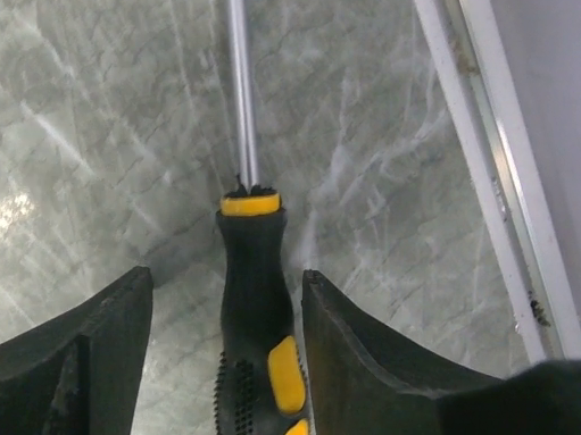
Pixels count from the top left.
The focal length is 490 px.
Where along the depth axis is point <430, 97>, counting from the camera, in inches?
Depth: 6.5 in.
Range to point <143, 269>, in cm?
Roughly 14.1 cm.
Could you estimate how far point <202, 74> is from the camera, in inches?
The depth is 5.6 in.
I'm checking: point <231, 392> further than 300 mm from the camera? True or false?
False.
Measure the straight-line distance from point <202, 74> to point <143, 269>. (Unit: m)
It's about 0.060 m.
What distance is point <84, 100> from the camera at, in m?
0.137 m from the camera.
